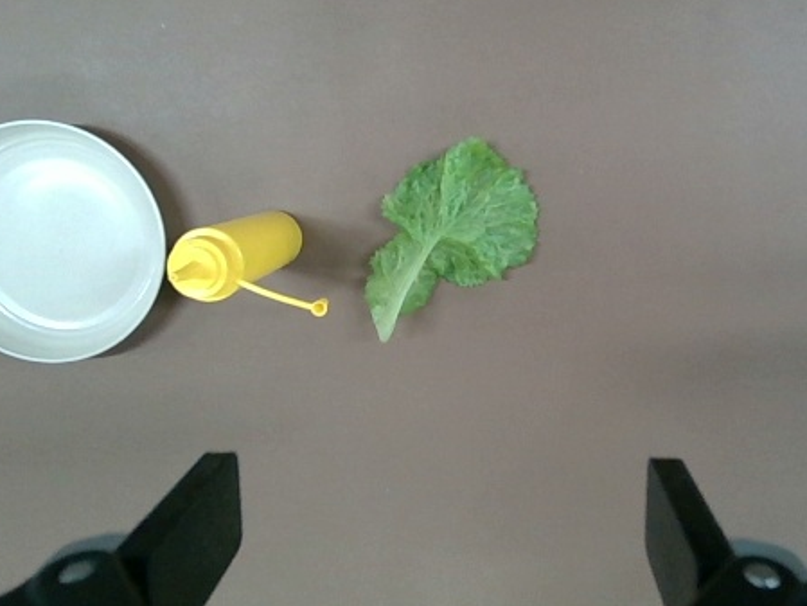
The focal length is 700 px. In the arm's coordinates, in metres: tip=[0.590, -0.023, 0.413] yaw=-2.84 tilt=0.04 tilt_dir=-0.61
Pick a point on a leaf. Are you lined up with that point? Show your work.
Leaf: at (464, 209)
Going straight down, the gripper lands at: (489, 252)
Offset right in the image ~ -0.019 m
Offset up in the image ~ 0.035 m
Image right, in the arm's axes = (cos(yaw), sin(yaw)) = (cos(-2.84), sin(-2.84)) = (-0.955, -0.297)
Image up, in the arm's axes = (-sin(yaw), cos(yaw)) = (0.297, -0.955)
Move = offset right * image right + offset up * image up = -0.019 * (-0.955, -0.297) + 0.035 * (0.297, -0.955) = (0.029, -0.028) m
Target = tip + move = (0.590, -0.023) + (0.029, -0.028) = (0.619, -0.051) m
Length of the move = sqrt(0.029**2 + (-0.028)**2) = 0.040 m
Lined up (within 0.02 m)? 0.040 >= 0.02, so no
